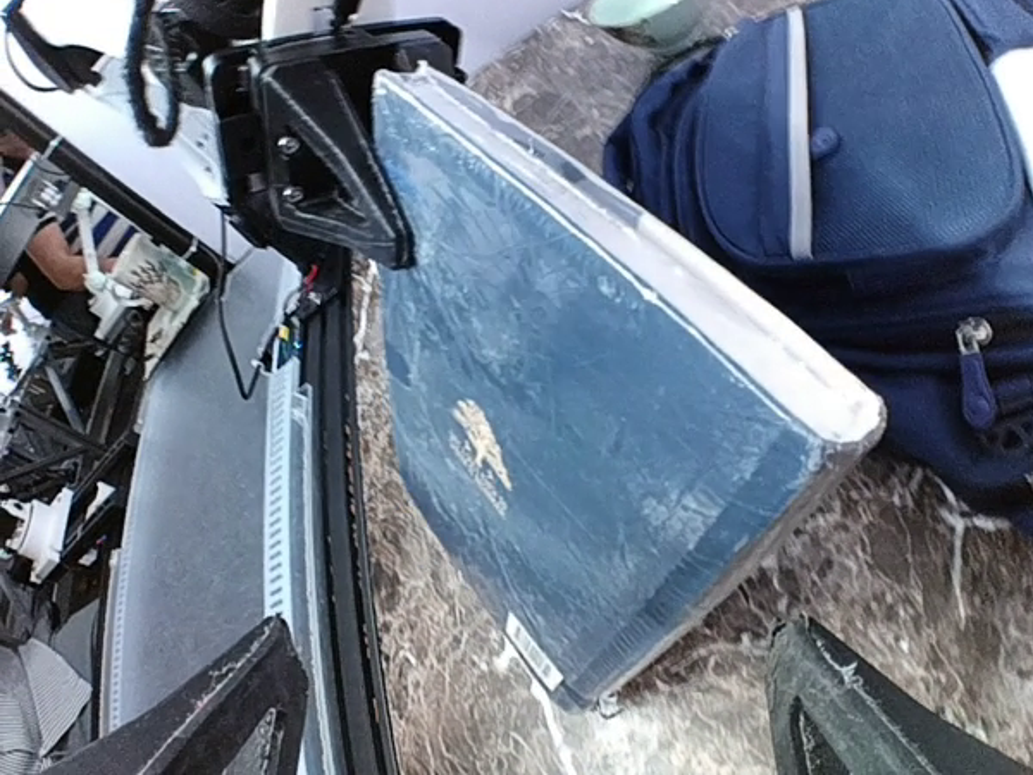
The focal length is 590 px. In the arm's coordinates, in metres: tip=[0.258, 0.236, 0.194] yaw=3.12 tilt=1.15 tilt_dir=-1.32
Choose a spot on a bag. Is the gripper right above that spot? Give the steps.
Bag: at (835, 154)
Going straight down, the gripper lands at: (756, 689)
Offset right in the picture ~ 0.103 m
Offset up in the picture ~ 0.207 m
Picture right, in the arm's axes = (cos(yaw), sin(yaw)) = (cos(3.12), sin(3.12)) = (-1.000, 0.022)
Picture up, in the arm's axes = (-sin(yaw), cos(yaw)) = (-0.022, -1.000)
Move = offset right * picture right + offset up * picture up = 0.103 * (-1.000, 0.022) + 0.207 * (-0.022, -1.000) = (-0.108, -0.205) m
Target = tip + move = (0.258, 0.236) + (-0.108, -0.205) = (0.150, 0.031) m
Distance to move = sqrt((-0.108)**2 + (-0.205)**2) = 0.232 m
Lined up (within 0.02 m)? 0.232 >= 0.02, so no
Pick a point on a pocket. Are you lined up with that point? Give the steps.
Pocket: at (892, 124)
Going straight down, the gripper lands at: (756, 689)
Offset right in the picture ~ 0.135 m
Offset up in the picture ~ 0.209 m
Picture right, in the arm's axes = (cos(yaw), sin(yaw)) = (cos(3.12), sin(3.12)) = (-1.000, 0.022)
Picture up, in the arm's axes = (-sin(yaw), cos(yaw)) = (-0.022, -1.000)
Move = offset right * picture right + offset up * picture up = 0.135 * (-1.000, 0.022) + 0.209 * (-0.022, -1.000) = (-0.140, -0.206) m
Target = tip + move = (0.258, 0.236) + (-0.140, -0.206) = (0.118, 0.030) m
Distance to move = sqrt((-0.140)**2 + (-0.206)**2) = 0.249 m
Lined up (within 0.02 m)? 0.249 >= 0.02, so no
